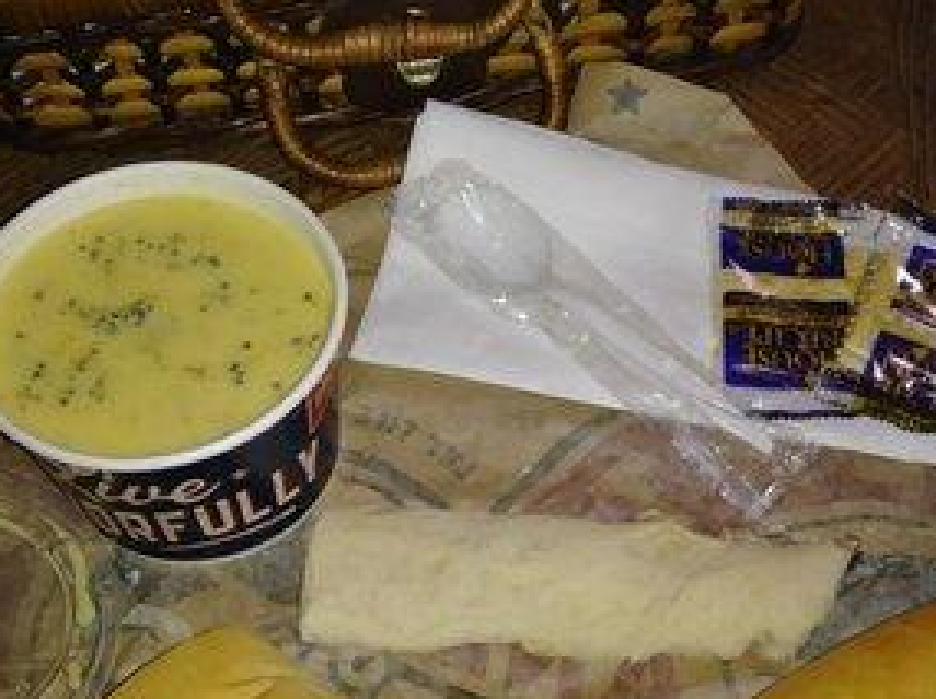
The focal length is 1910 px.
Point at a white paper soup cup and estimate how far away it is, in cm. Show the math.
Position in the image: (211, 470)
Endpoints: (70, 185), (257, 546)
Span in the image = sqrt((257 - 70)**2 + (546 - 185)**2) = 407 px
Actual span ~ 10.9 cm
Depth = focal length * actual span / span in the image = 1910 * 10.9 / 407 = 51.2 cm
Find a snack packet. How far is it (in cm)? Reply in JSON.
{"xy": [934, 326], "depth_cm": 56.7}
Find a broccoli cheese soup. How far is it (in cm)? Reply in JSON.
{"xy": [152, 326], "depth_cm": 51.2}
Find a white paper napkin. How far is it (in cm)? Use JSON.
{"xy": [635, 260], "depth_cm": 57.8}
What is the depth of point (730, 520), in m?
0.562
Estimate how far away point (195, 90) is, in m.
0.582
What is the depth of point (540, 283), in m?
0.571
